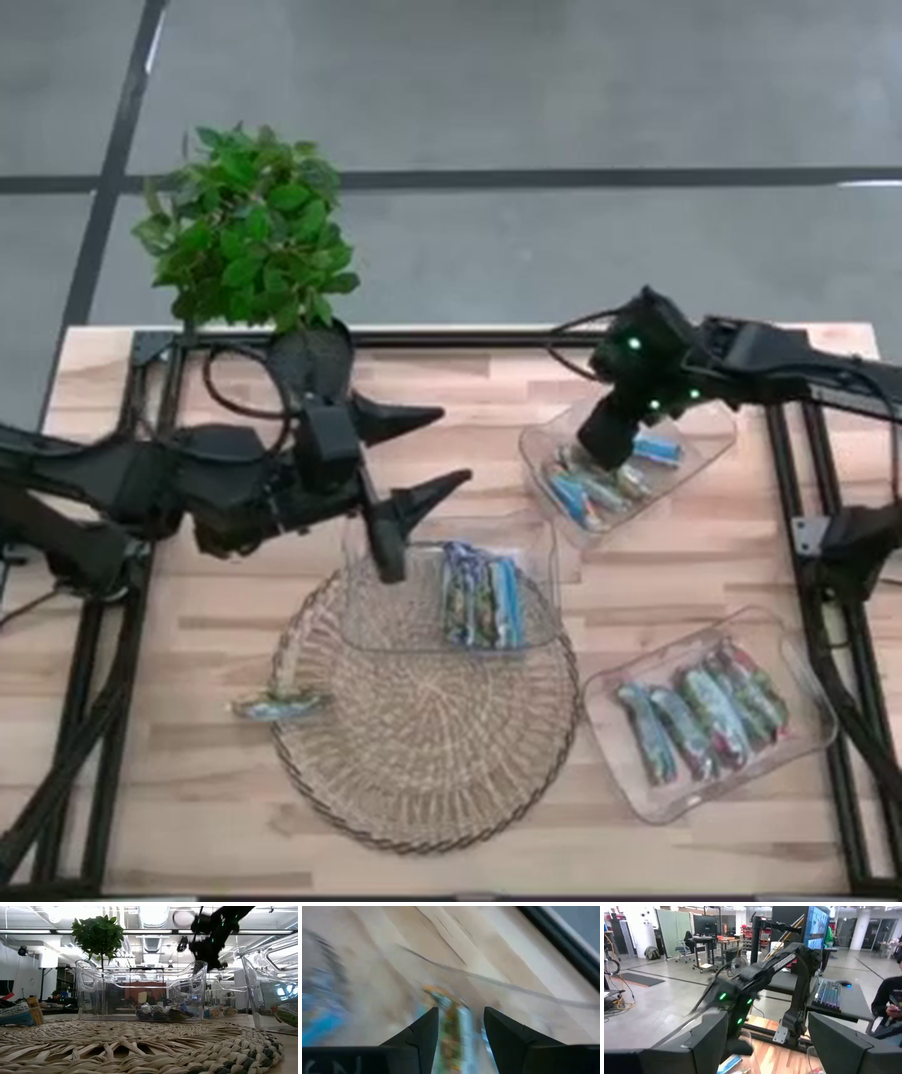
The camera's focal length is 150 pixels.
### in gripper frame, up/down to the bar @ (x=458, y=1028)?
6.5 centimetres down.

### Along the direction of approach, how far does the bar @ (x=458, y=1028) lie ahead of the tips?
Roughly 7.7 centimetres.

